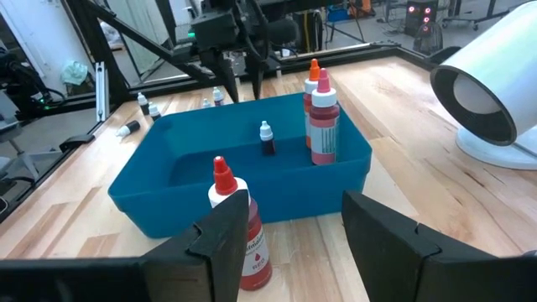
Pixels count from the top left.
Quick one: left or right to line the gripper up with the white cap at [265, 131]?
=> left
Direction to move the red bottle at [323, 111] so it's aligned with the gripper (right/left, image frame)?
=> left
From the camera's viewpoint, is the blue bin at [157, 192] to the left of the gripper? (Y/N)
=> Y.
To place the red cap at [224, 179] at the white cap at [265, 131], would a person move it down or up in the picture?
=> up
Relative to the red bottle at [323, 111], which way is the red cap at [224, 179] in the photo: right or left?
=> left
